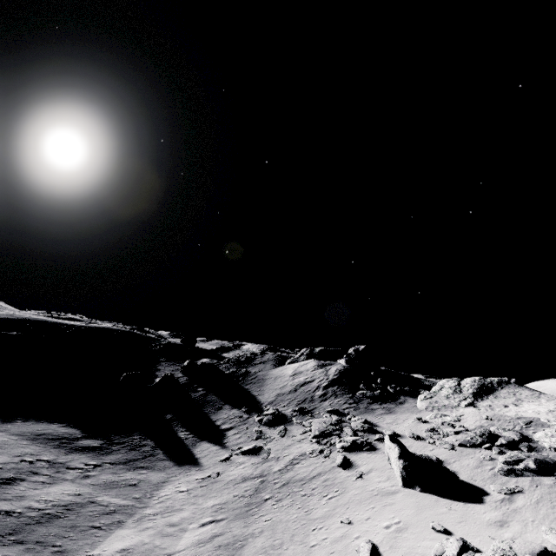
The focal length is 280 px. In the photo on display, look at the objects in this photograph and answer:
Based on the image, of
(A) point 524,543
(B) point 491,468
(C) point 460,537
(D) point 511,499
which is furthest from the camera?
(B) point 491,468

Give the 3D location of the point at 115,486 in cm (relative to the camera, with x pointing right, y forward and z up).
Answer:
(-1084, 1850, -1385)

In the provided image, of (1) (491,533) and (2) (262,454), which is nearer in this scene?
(1) (491,533)

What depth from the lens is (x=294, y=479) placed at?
18.5 meters

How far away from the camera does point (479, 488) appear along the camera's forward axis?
13789 millimetres

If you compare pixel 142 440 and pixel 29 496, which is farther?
pixel 142 440

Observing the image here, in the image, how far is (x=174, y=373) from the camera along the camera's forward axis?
139 ft

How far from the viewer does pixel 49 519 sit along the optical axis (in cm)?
1426

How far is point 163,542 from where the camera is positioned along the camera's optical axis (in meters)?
13.9

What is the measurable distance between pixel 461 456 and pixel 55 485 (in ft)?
82.7

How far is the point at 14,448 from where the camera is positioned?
2042cm

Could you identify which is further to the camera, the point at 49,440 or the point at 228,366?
the point at 228,366

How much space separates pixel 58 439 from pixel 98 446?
138 inches

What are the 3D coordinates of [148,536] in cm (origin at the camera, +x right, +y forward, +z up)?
(-659, 1420, -1320)

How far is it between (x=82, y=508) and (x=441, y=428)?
2325 cm

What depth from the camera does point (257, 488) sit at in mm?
18109

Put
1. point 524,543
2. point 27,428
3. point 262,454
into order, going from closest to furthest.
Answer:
point 524,543, point 262,454, point 27,428

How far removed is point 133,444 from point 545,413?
107 ft

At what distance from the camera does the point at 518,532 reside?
35.5 ft

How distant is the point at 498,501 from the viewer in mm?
12625

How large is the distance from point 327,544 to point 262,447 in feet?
37.1

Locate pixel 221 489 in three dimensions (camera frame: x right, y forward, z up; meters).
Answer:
(-3.80, 18.58, -14.14)

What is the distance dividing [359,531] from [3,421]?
30103mm
